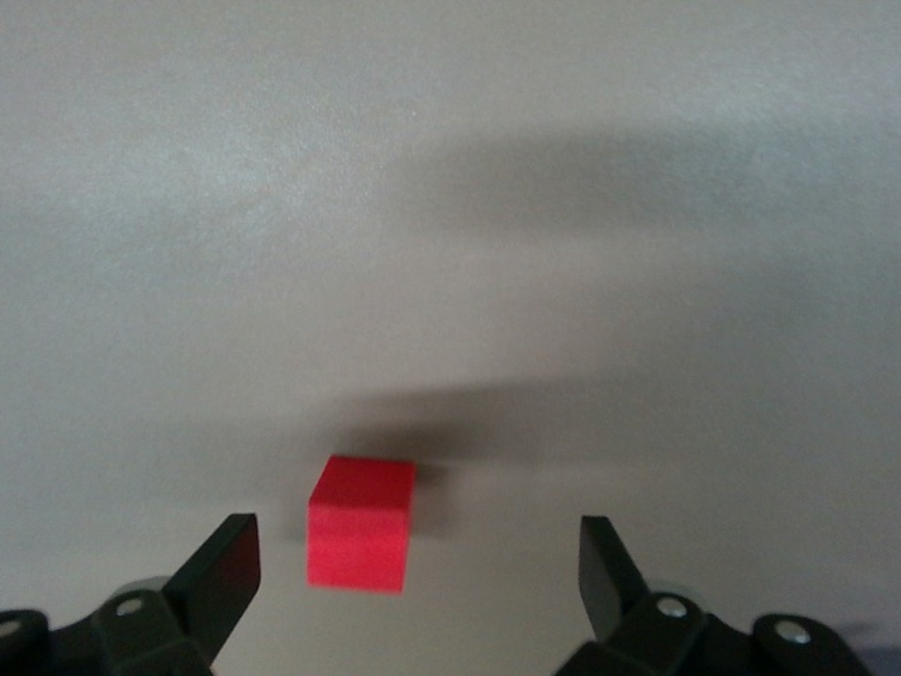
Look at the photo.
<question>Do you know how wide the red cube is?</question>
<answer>The width of the red cube is 3.4 cm.</answer>
